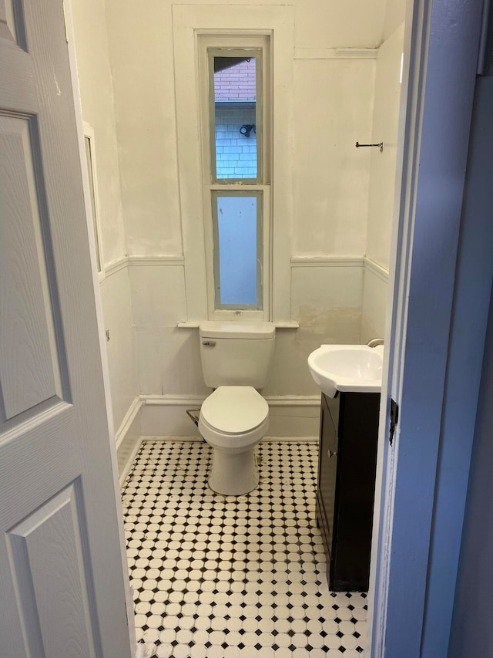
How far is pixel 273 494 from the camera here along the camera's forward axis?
2.43 metres

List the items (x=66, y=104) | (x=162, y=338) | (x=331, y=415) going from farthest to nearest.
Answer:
(x=162, y=338) → (x=331, y=415) → (x=66, y=104)

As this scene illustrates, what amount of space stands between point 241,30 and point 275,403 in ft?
6.54

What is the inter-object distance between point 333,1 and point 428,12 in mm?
1799

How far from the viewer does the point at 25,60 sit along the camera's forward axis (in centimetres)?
83

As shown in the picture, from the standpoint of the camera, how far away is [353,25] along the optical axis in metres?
2.34

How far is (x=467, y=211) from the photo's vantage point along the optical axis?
0.91m

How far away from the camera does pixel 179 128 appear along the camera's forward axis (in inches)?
97.3

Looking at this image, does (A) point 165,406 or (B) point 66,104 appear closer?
(B) point 66,104

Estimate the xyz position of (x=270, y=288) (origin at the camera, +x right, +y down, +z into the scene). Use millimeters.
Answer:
(137, -226, 2705)

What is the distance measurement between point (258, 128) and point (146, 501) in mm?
2000

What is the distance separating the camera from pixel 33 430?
92 centimetres

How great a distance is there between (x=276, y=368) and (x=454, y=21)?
2.14m

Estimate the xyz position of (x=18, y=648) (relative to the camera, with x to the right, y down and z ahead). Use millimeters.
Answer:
(-444, 620, 931)

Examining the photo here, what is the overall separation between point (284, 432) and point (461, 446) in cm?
197

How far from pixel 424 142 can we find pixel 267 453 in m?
2.22

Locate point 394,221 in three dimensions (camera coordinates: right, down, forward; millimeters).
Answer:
(311, -226, 1004)

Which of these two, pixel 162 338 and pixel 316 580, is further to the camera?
pixel 162 338

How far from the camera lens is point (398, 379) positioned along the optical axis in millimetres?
1011

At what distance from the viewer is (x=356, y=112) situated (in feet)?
7.98

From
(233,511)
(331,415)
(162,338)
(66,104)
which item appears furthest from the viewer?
(162,338)

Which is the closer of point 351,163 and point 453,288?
point 453,288

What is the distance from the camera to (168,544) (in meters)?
2.08
